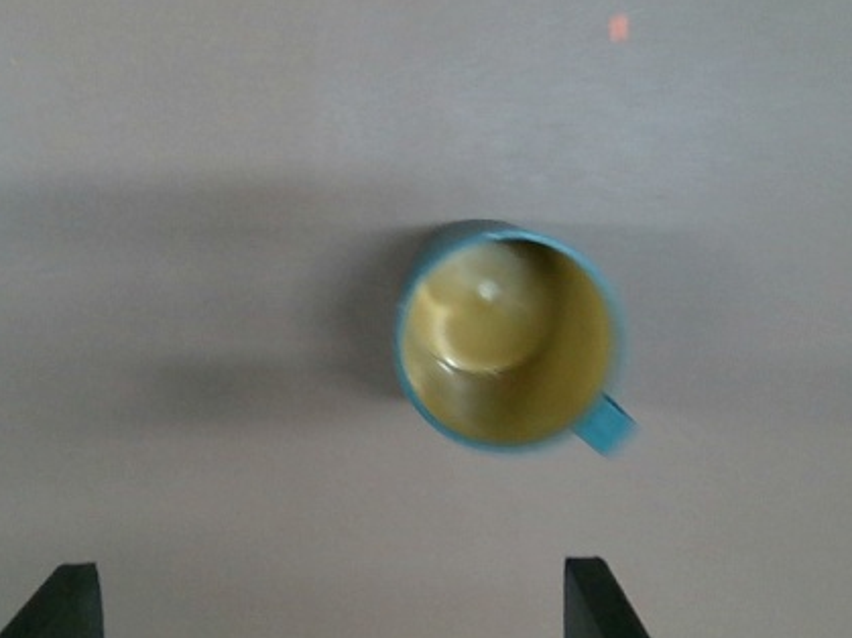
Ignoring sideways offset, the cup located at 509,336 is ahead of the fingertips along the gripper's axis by 22.1 centimeters.
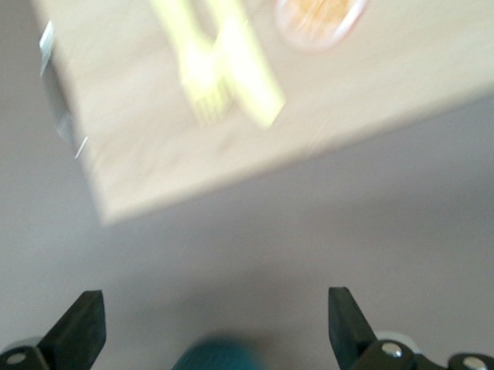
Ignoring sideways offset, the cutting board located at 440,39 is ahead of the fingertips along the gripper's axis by 10.2 centimeters.
